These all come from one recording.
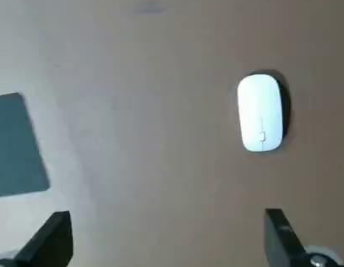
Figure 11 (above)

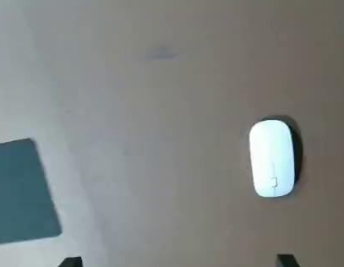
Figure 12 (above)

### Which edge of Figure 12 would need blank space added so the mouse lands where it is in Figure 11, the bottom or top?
bottom

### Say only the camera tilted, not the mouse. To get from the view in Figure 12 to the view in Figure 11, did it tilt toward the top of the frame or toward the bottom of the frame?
toward the bottom of the frame

